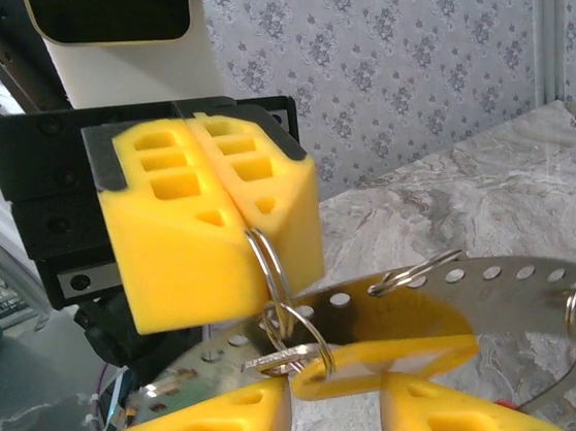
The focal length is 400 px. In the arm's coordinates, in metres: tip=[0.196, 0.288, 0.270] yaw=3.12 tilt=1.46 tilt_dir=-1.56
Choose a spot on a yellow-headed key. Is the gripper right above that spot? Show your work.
Yellow-headed key: pixel (392, 357)
Where the gripper would land: (336, 394)
Gap right in the picture ≈ 0.016 m
Gap up in the picture ≈ 0.000 m
Picture right, in the arm's axes = (cos(yaw), sin(yaw)) = (cos(3.12), sin(3.12)) = (-1.000, 0.022)
Picture up, in the arm's axes = (-sin(yaw), cos(yaw)) = (-0.022, -1.000)
Move = gap right · picture right + gap up · picture up = 0.016 · (-1.000, 0.022) + 0.000 · (-0.022, -1.000) = (-0.016, 0.000) m
Goal = tip + move = (0.196, 0.288) + (-0.016, 0.000) = (0.180, 0.288) m
Length of the move = √((-0.016)² + 0.000²) = 0.016 m
Lined up (within 0.02 m)? 0.016 < 0.02, so yes
